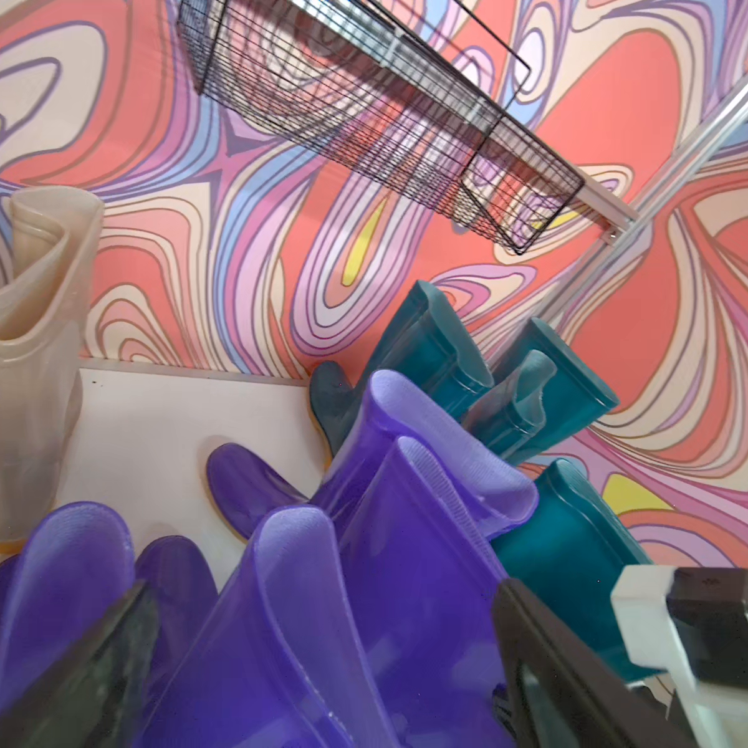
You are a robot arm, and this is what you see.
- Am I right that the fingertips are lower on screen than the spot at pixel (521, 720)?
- no
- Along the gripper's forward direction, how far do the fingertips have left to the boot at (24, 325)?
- 14.5 cm
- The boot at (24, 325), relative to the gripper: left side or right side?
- left
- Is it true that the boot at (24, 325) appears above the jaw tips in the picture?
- yes
